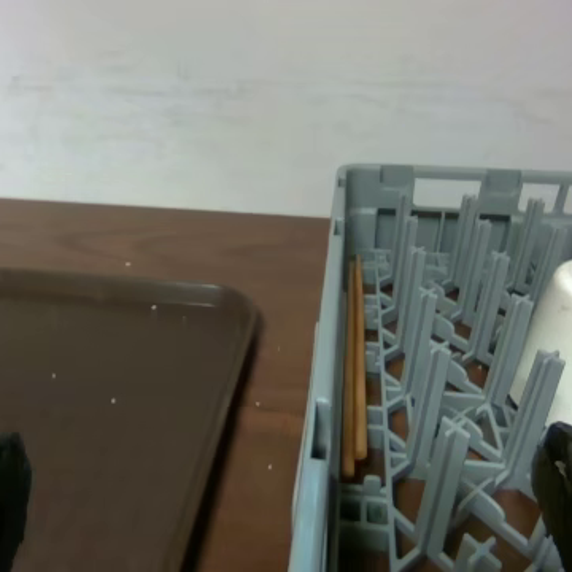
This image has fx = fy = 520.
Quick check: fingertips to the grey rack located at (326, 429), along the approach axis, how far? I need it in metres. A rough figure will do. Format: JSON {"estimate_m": 0.09}
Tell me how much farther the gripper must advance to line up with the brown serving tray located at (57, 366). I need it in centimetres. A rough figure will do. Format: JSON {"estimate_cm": 24}
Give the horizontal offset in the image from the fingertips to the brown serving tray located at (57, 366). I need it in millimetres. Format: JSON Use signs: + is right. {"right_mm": -159}
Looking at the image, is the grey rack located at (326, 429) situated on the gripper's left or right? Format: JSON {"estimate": "right"}
